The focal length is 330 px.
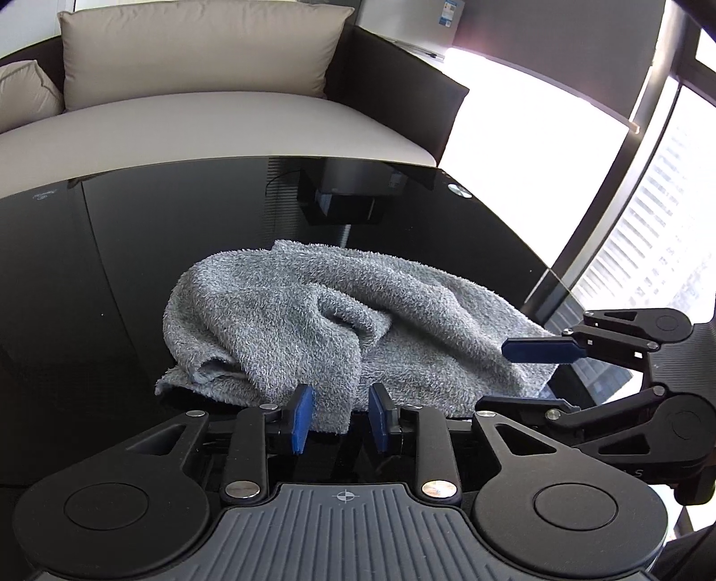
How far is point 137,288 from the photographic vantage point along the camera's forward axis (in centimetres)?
21.0

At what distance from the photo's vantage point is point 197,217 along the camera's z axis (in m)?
0.278

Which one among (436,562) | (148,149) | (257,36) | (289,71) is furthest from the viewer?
(289,71)

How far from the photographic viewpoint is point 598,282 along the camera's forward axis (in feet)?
3.362

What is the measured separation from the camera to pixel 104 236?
23.8 cm

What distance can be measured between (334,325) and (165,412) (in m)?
0.106

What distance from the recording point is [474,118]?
119.2 cm

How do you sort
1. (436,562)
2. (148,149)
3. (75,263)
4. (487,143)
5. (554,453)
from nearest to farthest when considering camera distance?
(436,562) → (554,453) → (75,263) → (148,149) → (487,143)

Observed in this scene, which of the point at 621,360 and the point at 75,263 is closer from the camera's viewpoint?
the point at 621,360

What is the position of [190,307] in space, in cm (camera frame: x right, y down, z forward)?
(-9.3, -0.4, 18.7)

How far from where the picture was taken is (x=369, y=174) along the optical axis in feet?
1.349

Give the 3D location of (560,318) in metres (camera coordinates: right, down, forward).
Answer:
(0.222, 0.005, 0.296)

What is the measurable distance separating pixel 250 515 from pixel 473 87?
1567 mm

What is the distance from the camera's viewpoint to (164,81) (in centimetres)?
71.1

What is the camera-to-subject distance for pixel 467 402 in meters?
0.168

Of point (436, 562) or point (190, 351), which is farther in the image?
point (190, 351)

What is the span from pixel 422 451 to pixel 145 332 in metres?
0.186

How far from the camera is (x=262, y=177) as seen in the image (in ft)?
1.152

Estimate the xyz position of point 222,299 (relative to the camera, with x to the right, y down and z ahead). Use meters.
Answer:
(-0.069, -0.008, 0.182)

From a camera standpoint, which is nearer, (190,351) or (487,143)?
(190,351)

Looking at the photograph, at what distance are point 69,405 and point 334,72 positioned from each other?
4.091ft

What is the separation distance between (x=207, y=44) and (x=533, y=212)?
1.266 metres

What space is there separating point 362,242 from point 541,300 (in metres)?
0.197
